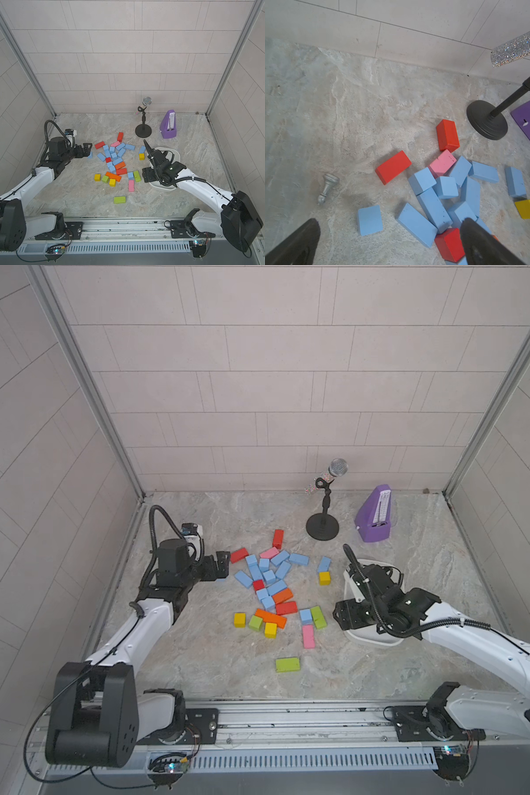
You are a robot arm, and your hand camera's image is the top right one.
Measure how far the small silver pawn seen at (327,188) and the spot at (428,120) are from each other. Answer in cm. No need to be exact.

24cm

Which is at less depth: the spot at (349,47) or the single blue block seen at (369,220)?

the single blue block seen at (369,220)

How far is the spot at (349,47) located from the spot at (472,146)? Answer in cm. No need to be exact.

38cm

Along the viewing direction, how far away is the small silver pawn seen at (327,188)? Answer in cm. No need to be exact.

20cm

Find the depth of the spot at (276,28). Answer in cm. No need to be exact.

33cm

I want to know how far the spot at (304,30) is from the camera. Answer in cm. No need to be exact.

35cm

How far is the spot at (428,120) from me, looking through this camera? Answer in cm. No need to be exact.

34cm

